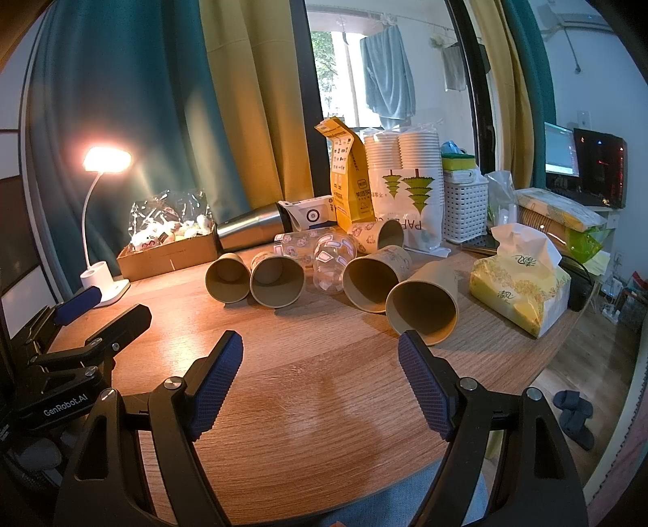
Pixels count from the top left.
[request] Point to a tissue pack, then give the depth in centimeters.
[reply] (521, 288), 21.6 cm
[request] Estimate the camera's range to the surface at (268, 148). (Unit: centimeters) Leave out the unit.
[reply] 52.5
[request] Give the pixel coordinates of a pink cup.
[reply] pink cup not found
